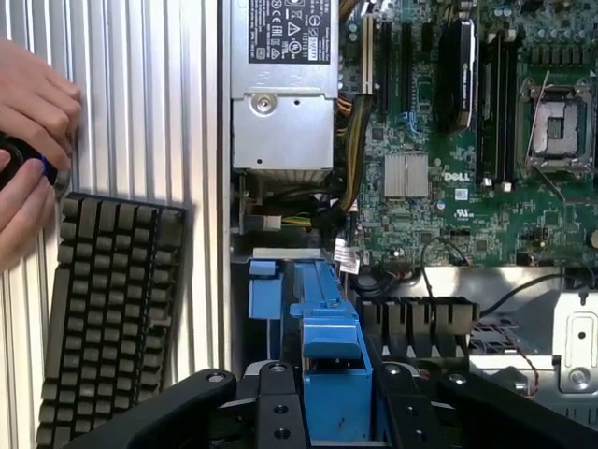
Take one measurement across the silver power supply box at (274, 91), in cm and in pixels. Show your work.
Physical size ≈ 6.6 cm
Edges: (232, 91), (337, 91)
Apparent size = 337 - 232 = 105 px
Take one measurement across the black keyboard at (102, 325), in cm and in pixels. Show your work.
Physical size ≈ 12.0 cm
Edges: (50, 320), (168, 333)
Apparent size = √((168 - 50)² + (333 - 320)²) = 119 px
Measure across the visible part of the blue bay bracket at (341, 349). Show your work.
Physical size ≈ 2.0 cm
Edges: (303, 355), (364, 346)
Apparent size = √((364 - 303)² + (355 - 346)²) = 62 px
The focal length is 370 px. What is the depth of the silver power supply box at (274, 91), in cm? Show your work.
Depth = focal length · physical size / apparent size = 370 · 6.6 / 105 = 23.3 cm
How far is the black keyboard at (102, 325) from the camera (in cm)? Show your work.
Depth = focal length · physical size / apparent size = 370 · 12.0 / 119 = 37.3 cm
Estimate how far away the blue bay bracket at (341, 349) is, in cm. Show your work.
Depth = focal length · physical size / apparent size = 370 · 2.0 / 62 = 11.9 cm
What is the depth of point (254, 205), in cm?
27.9
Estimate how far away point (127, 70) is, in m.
0.40
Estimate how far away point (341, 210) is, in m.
0.31
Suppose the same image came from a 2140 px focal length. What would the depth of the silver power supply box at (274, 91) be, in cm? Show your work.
Depth = focal length · physical size / apparent size = 2140 · 6.6 / 105 = 134.5 cm
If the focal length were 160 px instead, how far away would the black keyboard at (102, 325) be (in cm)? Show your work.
Depth = focal length · physical size / apparent size = 160 · 12.0 / 119 = 16.1 cm
